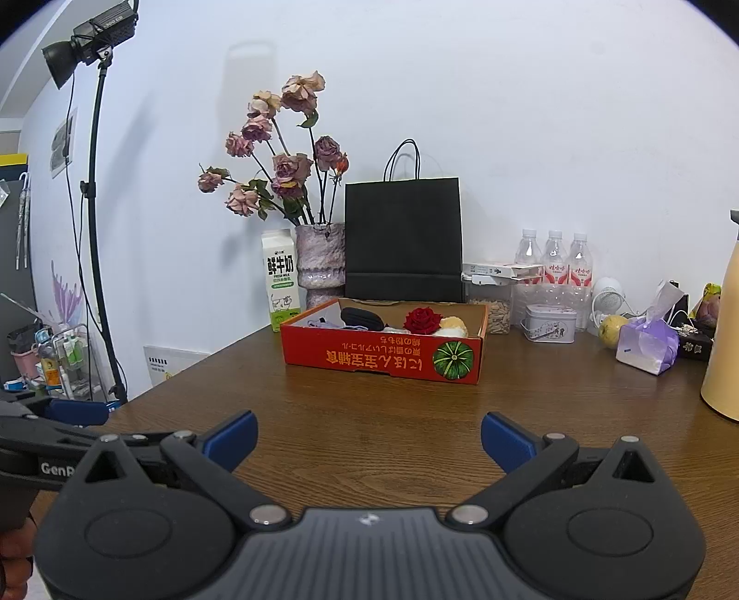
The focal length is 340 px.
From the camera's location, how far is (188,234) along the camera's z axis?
1.00 metres

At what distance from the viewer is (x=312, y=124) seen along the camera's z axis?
54.5 cm

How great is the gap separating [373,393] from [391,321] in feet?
0.94

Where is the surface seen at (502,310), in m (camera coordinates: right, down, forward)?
(0.277, -0.048, 0.683)

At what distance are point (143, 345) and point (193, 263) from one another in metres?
0.51

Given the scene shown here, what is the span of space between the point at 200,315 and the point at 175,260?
8.82 inches

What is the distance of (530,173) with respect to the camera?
667 mm

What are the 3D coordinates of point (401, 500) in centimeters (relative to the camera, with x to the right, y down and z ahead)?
(2.6, 14.4, 27.1)

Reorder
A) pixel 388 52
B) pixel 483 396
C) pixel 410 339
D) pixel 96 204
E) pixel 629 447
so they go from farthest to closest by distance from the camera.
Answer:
pixel 96 204 → pixel 388 52 → pixel 410 339 → pixel 483 396 → pixel 629 447

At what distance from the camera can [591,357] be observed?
1.777ft

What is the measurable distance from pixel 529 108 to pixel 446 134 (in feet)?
0.71

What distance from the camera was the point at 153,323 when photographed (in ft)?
3.84

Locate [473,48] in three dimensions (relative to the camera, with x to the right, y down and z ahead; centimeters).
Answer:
(25.2, -70.2, 59.8)

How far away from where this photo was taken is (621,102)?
1.708 ft

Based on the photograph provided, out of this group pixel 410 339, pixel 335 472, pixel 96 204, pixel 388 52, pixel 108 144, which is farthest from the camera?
pixel 96 204

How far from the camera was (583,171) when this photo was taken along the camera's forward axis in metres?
0.62

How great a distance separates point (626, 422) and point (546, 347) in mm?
287

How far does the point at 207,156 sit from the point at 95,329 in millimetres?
1131

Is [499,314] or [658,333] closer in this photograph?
[658,333]

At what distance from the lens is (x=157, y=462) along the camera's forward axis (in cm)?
7.2

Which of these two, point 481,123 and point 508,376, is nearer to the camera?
point 508,376

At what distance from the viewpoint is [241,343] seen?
0.71m
